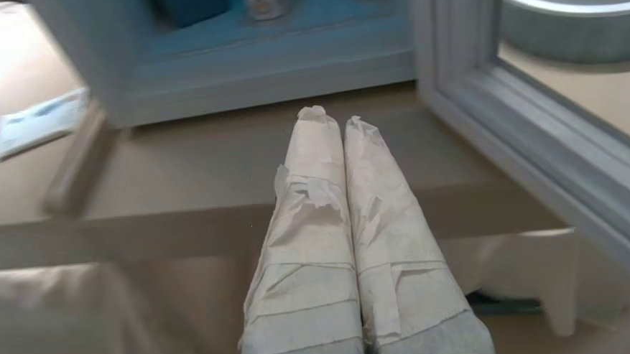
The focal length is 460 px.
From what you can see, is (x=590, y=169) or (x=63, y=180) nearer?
(x=590, y=169)

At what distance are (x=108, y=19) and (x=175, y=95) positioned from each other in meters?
0.11

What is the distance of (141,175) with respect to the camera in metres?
0.49

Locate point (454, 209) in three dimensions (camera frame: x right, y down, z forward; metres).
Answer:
(0.128, 0.030, 0.438)

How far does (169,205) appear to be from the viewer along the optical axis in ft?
1.51

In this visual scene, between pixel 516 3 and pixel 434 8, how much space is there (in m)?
0.15

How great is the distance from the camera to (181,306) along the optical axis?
66.8 centimetres

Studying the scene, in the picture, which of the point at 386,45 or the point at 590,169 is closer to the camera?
the point at 590,169

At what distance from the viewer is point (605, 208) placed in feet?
1.00

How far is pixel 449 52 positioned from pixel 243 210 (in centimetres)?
23.0

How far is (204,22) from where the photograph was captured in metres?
0.57

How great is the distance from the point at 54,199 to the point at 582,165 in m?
0.47

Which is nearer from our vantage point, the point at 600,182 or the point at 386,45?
the point at 600,182

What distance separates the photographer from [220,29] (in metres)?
0.55

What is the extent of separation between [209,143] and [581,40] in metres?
0.39

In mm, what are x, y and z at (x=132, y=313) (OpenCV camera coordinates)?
(-325, 243, 828)

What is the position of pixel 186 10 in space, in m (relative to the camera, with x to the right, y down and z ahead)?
(-0.156, -0.202, 0.558)

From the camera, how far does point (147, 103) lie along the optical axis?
50.8 centimetres

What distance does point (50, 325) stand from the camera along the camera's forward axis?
2.926ft

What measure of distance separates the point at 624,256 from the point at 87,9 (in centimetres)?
49.8

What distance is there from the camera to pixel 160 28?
0.57m
